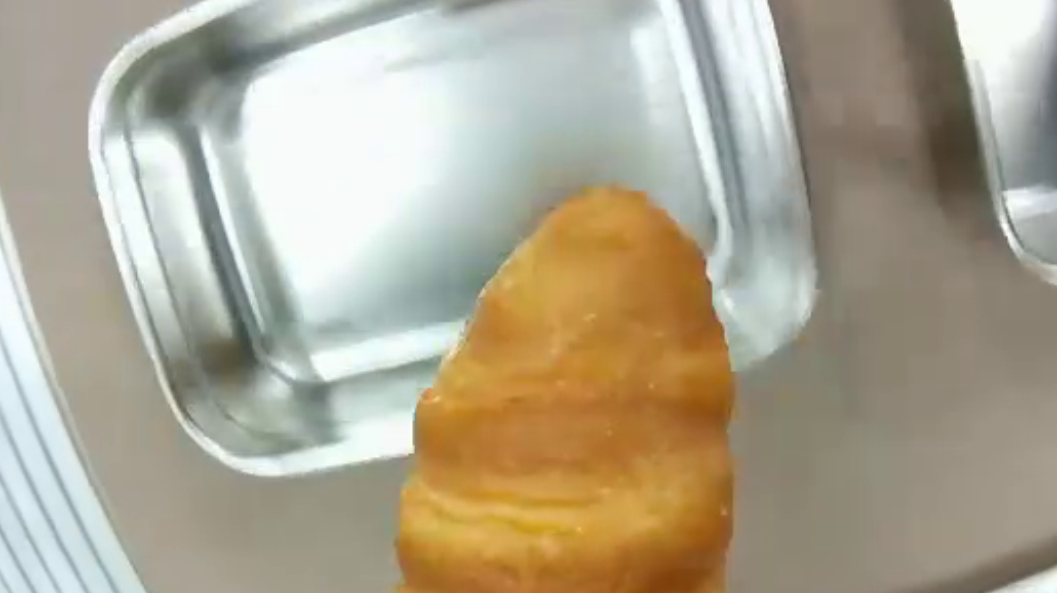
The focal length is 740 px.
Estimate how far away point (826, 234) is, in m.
0.237
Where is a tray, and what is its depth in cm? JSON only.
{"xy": [331, 144], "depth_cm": 22.5}
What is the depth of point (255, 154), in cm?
22.5
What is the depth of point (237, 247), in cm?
23.0
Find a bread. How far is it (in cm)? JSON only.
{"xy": [563, 538], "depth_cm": 9.5}
